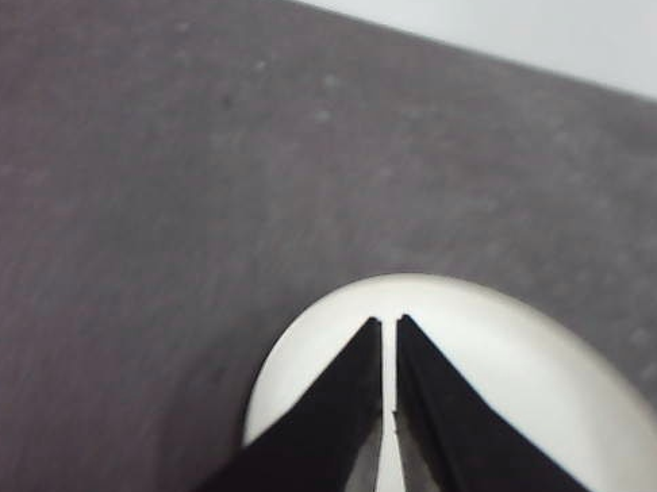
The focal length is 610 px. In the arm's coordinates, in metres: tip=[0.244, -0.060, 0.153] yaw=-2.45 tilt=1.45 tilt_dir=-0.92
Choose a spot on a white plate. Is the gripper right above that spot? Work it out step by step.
White plate: pixel (529, 389)
Spot straight below the gripper: below the picture
Error right in the picture ≈ 0.114 m
Error up in the picture ≈ 0.136 m
Picture right, in the arm's axes = (cos(yaw), sin(yaw)) = (cos(-2.45), sin(-2.45)) = (-0.770, -0.638)
Picture up, in the arm's axes = (-sin(yaw), cos(yaw)) = (0.638, -0.770)
Move = error right · picture right + error up · picture up = 0.114 · (-0.770, -0.638) + 0.136 · (0.638, -0.770) = (-0.001, -0.177) m
Target = tip + move = (0.244, -0.060) + (-0.001, -0.177) = (0.243, -0.237) m
Length of the move = √((-0.001)² + (-0.177)²) = 0.177 m
Lined up (within 0.02 m)? 0.177 ≥ 0.02, so no
